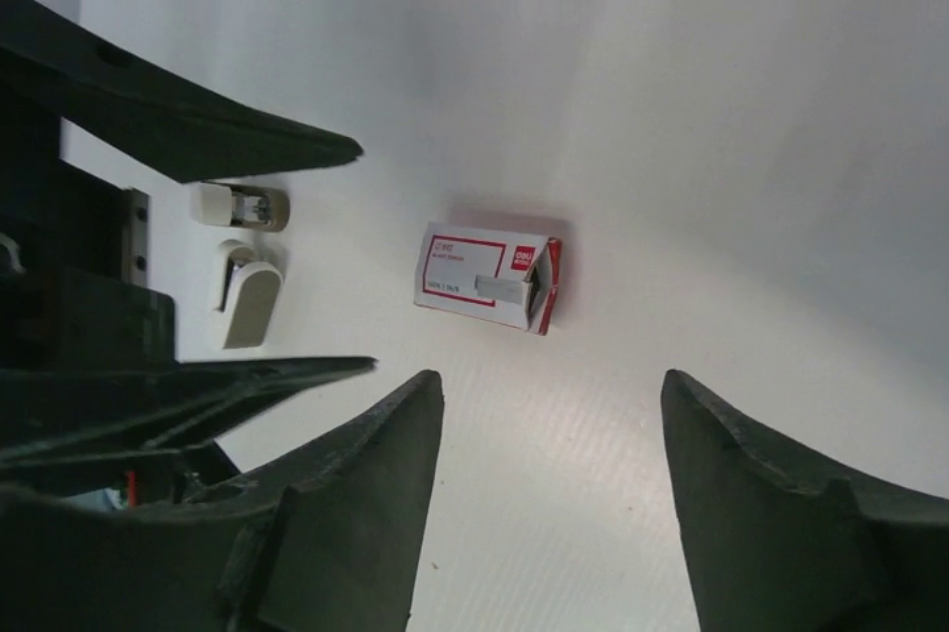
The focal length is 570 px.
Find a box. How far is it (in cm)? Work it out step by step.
Position in the image: (460, 270)
Endpoints: (480, 318), (497, 231)
Size in the image = sqrt((497 - 480)^2 + (318 - 231)^2) = 89 px
Real size ≈ 3.7 cm
Distance from the camera = focal length * real size / size in the image = 570 * 3.7 / 89 = 23.7 cm
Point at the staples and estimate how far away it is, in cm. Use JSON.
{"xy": [496, 282], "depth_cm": 23.1}
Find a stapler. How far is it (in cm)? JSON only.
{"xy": [249, 300], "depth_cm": 33.9}
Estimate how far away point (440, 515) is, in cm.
27.9
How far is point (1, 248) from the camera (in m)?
0.171
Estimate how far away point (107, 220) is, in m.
0.211
